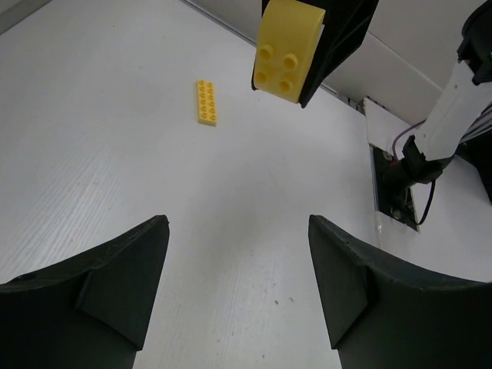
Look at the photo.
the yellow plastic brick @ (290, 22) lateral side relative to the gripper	right
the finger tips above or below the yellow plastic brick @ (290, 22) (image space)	below
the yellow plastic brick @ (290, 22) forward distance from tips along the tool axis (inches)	4
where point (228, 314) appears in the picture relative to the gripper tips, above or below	below
